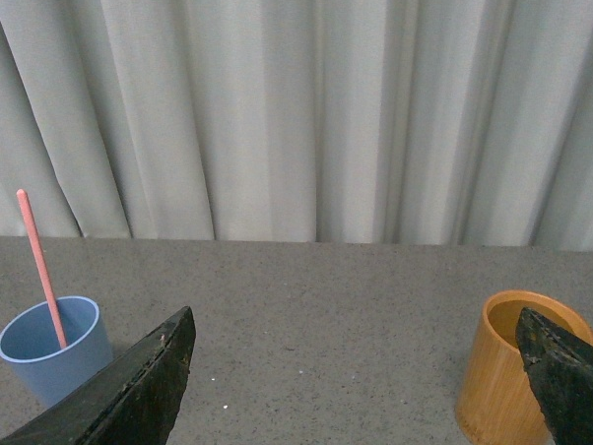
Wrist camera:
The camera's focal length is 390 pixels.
How much left-right adjustment before the fingers are lined up with the cup at 51,371? Roughly is fine.
0.23 m left
Looking at the image, is the pink chopstick at 37,248 situated on the gripper's left or right?
left
in gripper-cam coordinates, is the cup at 51,371 an up move or a down move?
down
camera to the pink chopstick at 37,248 distance pls
Roughly is fine.
around 0.33 m
